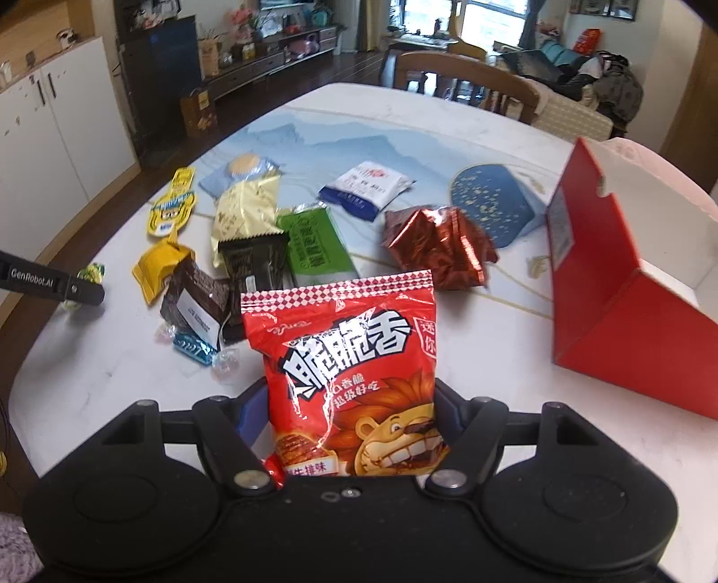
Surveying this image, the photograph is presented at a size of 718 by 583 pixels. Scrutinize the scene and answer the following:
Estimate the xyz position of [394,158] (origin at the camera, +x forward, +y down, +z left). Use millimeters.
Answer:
(359, -172, -46)

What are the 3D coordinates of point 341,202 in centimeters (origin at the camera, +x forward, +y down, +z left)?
(29.3, -9.5, 1.1)

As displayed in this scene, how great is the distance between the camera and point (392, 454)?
0.12m

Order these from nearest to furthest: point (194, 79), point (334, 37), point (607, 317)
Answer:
point (607, 317) < point (194, 79) < point (334, 37)

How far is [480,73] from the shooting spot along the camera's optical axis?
0.75m

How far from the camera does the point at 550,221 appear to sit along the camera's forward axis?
0.29 m

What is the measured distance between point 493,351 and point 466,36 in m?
4.87

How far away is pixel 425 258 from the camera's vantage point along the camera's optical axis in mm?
224

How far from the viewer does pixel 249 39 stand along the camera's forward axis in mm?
2178

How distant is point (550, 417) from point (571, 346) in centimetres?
14.2

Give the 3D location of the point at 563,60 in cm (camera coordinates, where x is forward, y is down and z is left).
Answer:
(191.3, -219.6, -186.3)

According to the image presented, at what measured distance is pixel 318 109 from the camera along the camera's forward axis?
17.59 inches

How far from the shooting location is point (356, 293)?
136mm

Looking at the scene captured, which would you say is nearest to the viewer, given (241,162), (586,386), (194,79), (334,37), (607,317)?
(607,317)

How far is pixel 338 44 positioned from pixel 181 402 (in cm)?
473.1

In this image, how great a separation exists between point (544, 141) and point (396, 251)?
0.45 m

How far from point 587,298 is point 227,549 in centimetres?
22.3

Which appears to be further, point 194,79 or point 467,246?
point 194,79

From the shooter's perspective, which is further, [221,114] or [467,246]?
[221,114]

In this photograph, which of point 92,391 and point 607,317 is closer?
point 607,317

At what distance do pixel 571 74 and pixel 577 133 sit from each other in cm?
69.8

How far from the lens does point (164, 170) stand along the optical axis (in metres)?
1.65

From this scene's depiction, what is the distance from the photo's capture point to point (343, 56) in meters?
3.44
